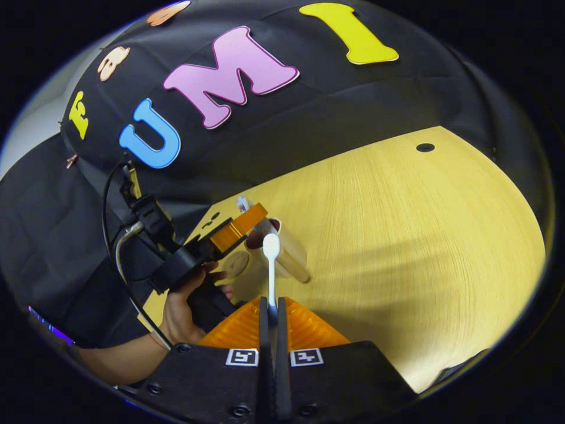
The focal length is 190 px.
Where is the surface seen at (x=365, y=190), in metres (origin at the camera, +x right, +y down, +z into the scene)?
(0.193, -0.057, 0.407)

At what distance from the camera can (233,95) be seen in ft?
1.44

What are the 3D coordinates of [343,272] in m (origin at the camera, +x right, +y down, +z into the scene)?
(0.100, 0.110, 0.281)

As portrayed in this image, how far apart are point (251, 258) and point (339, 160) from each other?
0.44 m

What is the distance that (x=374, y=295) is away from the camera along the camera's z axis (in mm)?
221

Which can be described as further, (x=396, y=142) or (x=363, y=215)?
(x=396, y=142)

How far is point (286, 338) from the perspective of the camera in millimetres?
80

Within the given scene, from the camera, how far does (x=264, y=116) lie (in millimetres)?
493

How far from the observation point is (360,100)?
410 millimetres

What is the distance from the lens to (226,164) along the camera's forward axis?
0.66 metres

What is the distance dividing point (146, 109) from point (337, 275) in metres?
0.81

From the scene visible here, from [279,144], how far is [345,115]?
23.3 centimetres

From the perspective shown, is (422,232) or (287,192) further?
(287,192)

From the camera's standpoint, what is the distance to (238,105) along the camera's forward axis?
465mm

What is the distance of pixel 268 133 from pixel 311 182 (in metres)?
0.22

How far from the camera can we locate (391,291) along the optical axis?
0.21m

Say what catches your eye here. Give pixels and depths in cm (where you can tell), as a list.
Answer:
- pale toothbrush [271, 259]: 15.0 cm
- cup [293, 257]

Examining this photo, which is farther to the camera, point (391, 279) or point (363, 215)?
point (363, 215)
